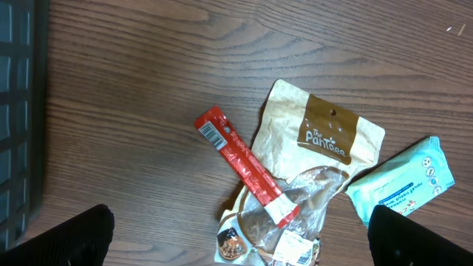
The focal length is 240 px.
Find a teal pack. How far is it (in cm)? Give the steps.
Location: (403, 184)
Edge pixels: (357, 213), (445, 157)
Apparent size = sqrt((445 - 357)^2 + (213 - 157)^2) = 104 px
Actual size: about 12.9 cm
Depth = focal length * actual size / apparent size = 240 * 12.9 / 104 = 29.8 cm
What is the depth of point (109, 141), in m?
0.261
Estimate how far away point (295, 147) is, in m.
0.258
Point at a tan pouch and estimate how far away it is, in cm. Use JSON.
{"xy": [324, 137], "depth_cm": 26.5}
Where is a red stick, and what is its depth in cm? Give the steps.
Location: (240, 166)
Edge pixels: (204, 113), (291, 221)
Apparent size = sqrt((291 - 204)^2 + (221 - 113)^2) = 139 px
Actual size: about 15.7 cm
Depth = focal length * actual size / apparent size = 240 * 15.7 / 139 = 27.1 cm
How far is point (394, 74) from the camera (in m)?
0.282
